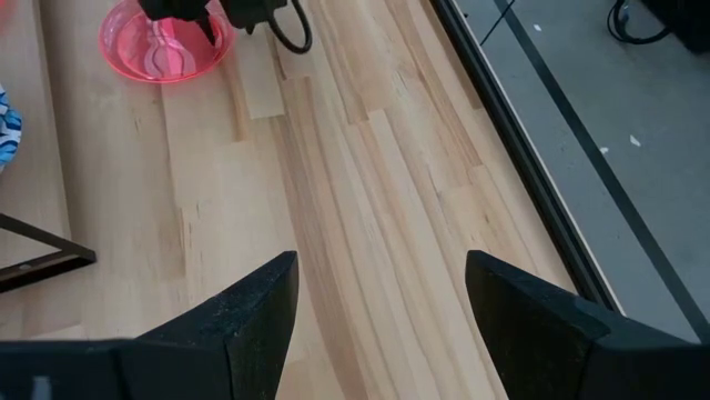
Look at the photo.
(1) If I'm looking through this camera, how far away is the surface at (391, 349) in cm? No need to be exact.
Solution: Roughly 34 cm
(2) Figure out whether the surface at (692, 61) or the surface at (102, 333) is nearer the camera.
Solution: The surface at (102, 333)
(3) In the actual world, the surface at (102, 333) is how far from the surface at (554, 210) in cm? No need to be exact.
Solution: Roughly 47 cm
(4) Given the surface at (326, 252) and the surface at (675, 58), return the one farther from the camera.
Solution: The surface at (675, 58)
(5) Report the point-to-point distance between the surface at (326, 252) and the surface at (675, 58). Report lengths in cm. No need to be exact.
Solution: Roughly 231 cm
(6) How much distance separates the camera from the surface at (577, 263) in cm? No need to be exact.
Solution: Roughly 38 cm
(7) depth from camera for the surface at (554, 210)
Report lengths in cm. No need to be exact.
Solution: Roughly 40 cm
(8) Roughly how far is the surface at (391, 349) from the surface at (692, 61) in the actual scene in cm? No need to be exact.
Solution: Roughly 237 cm
